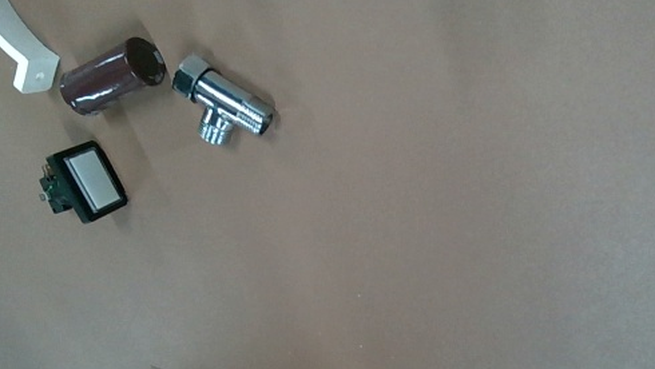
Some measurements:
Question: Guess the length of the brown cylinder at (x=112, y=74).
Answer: 67 millimetres

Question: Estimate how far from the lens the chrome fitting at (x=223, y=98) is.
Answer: 298 millimetres

